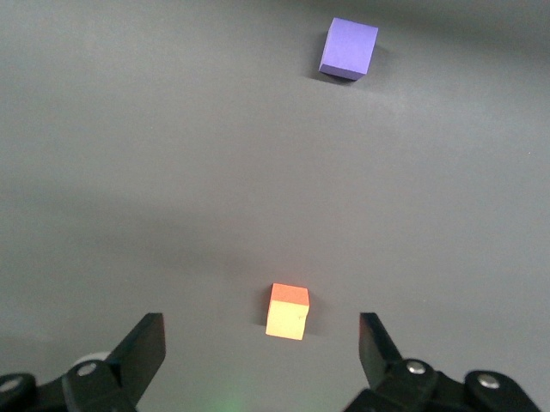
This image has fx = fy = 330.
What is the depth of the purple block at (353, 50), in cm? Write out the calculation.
Actual size ≈ 6.4 cm
Edges: (325, 44), (371, 55)
Apparent size = sqrt((371 - 325)^2 + (55 - 44)^2) = 47 px
Distance from the camera = focal length * actual size / apparent size = 330 * 6.4 / 47 = 44.9 cm
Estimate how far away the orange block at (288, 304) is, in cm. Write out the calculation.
Actual size ≈ 8.2 cm
Edges: (283, 337), (292, 286)
Apparent size = sqrt((292 - 283)^2 + (337 - 286)^2) = 52 px
Distance from the camera = focal length * actual size / apparent size = 330 * 8.2 / 52 = 52.0 cm
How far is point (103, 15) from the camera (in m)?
0.49
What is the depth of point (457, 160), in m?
0.52
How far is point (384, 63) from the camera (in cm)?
49.8
